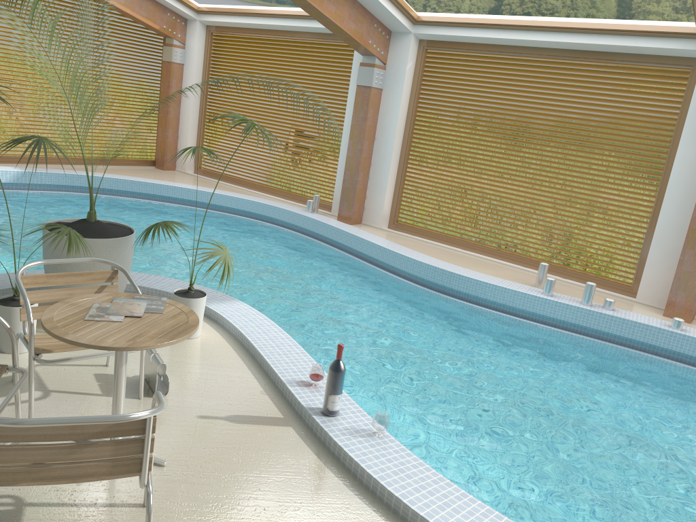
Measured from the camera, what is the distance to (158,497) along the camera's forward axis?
108 inches

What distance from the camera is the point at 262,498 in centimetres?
284

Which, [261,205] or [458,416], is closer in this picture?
[458,416]

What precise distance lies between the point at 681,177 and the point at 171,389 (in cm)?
638

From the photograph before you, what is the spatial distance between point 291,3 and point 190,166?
6848 mm

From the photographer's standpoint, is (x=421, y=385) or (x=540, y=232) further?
(x=540, y=232)

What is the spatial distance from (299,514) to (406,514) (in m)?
0.50

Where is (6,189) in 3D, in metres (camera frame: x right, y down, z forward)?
(-5.54, -1.16, 9.77)

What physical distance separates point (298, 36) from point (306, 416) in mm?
8727

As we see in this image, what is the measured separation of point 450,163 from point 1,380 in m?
7.36

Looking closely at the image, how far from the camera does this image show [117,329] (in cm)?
271

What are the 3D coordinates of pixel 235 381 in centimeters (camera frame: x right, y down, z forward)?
(-74, 79, 395)

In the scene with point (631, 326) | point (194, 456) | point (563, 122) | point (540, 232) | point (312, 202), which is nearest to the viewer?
point (194, 456)

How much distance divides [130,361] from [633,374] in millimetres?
4650

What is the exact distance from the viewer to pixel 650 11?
1468cm

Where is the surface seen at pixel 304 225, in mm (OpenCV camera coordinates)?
(-692, -572, 9669)

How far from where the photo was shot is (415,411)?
4.47m

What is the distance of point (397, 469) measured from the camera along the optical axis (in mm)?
3105

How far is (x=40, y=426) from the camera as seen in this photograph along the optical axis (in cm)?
192

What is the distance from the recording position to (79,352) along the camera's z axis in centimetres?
402

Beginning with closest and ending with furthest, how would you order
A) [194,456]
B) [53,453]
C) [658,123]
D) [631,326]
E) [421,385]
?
[53,453]
[194,456]
[421,385]
[631,326]
[658,123]

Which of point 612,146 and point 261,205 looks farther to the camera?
point 261,205

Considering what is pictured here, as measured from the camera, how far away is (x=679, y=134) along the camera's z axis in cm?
734
